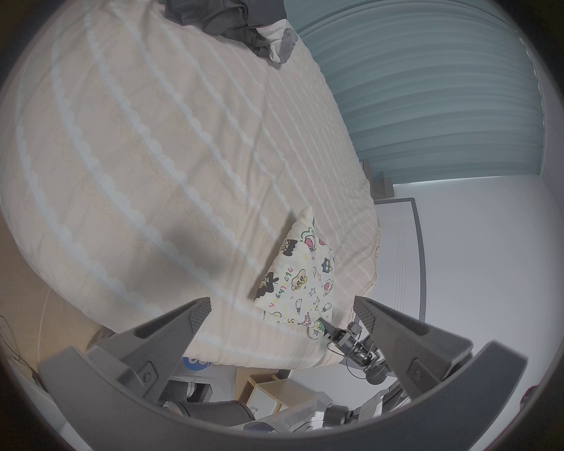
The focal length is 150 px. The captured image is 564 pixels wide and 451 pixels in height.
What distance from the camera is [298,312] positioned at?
0.297 meters

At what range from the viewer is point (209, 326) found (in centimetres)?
19.7

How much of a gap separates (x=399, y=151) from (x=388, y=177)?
34.6 centimetres

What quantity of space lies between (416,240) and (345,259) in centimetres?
86.2

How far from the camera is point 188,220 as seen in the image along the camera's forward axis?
0.623 feet

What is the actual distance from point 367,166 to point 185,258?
5.925 ft

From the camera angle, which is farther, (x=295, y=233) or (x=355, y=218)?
(x=355, y=218)

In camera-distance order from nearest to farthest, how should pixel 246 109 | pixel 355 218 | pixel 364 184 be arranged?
pixel 246 109 < pixel 355 218 < pixel 364 184

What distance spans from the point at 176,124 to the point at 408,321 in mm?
310

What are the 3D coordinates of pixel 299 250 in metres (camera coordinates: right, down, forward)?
(0.035, 0.049, 0.293)

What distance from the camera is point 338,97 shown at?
105.0 centimetres

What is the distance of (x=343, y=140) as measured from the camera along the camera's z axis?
856mm

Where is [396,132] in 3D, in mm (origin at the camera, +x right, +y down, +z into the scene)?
(1063, -860, 1056)

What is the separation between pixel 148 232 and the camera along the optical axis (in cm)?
14.9

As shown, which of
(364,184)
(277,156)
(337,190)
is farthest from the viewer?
(364,184)

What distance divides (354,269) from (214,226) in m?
0.674

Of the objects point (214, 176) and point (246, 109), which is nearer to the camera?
point (214, 176)

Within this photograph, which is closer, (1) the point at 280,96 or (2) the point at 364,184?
(1) the point at 280,96

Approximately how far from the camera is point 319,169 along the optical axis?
1.693ft

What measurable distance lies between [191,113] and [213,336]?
36.1 cm

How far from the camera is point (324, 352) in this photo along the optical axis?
1.624 feet

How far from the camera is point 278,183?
0.337 metres

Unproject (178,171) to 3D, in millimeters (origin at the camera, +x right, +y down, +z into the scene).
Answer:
(-142, -75, 179)
